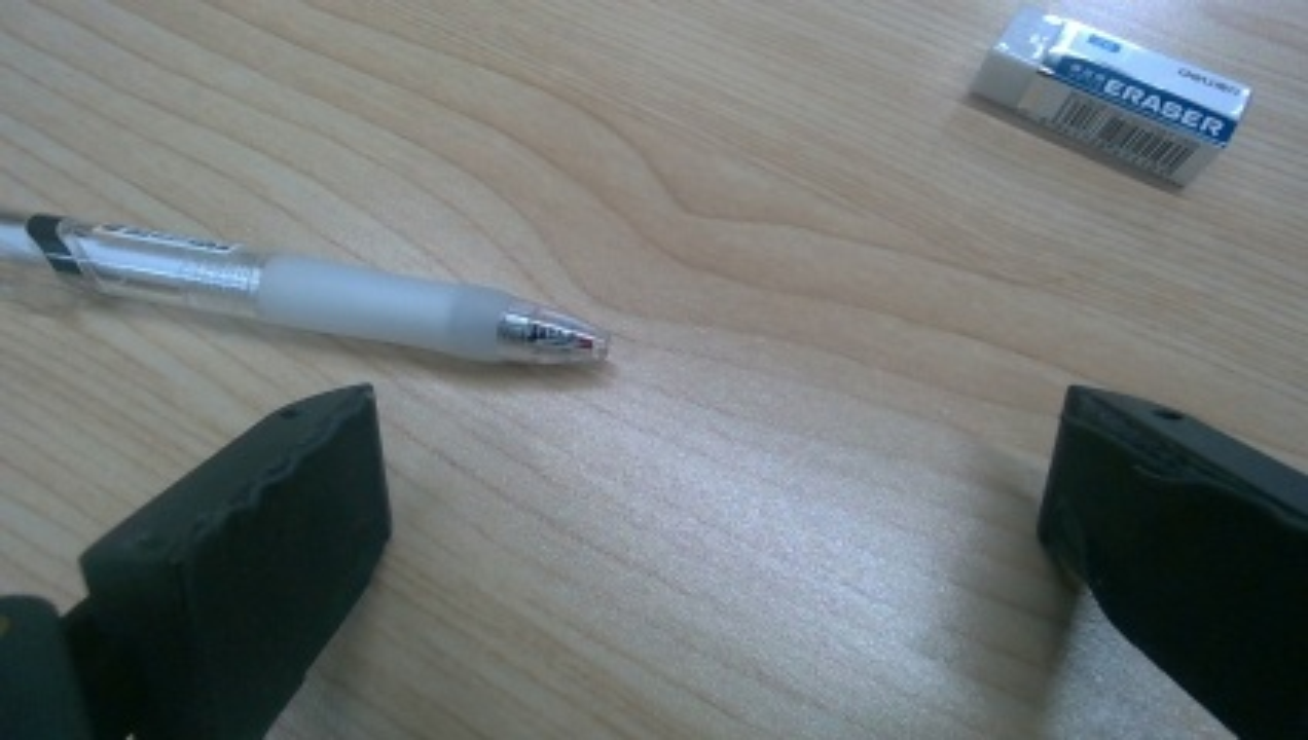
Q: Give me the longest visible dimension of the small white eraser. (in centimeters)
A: 4.2
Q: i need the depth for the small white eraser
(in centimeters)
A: 12.0
